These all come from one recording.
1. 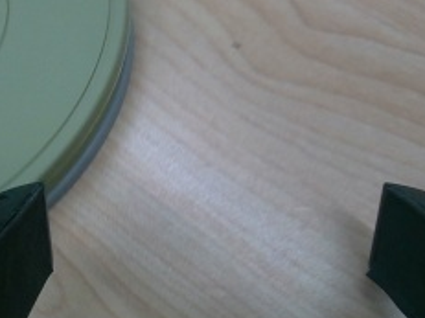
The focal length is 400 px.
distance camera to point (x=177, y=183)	120 mm
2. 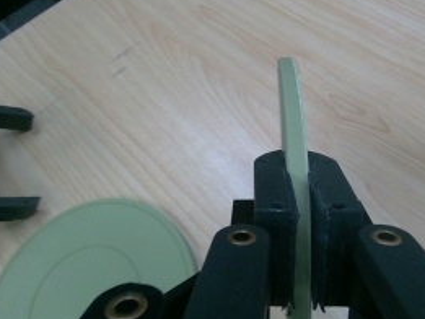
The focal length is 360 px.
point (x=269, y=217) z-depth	75 mm
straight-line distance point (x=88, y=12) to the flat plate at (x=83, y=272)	314 mm
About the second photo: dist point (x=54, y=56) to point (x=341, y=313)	389 mm
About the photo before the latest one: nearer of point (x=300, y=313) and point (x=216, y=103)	Point (x=300, y=313)
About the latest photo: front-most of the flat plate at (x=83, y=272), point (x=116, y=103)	The flat plate at (x=83, y=272)
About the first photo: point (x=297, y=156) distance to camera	121 mm
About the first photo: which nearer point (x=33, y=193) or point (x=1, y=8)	Point (x=33, y=193)
